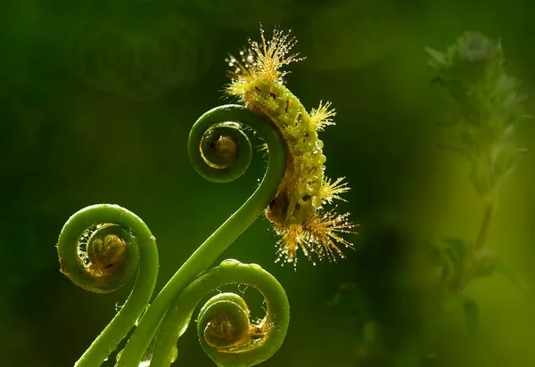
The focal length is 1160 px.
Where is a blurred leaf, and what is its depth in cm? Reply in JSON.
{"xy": [501, 269], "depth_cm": 15.8}
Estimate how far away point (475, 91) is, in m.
0.163
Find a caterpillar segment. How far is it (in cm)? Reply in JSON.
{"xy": [301, 152], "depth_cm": 12.9}
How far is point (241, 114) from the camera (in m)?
0.129
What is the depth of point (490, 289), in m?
0.203
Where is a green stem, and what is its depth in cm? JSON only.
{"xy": [485, 224], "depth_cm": 15.9}
